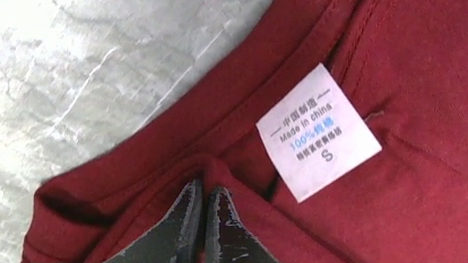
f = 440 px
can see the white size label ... yes
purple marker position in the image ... not in this picture
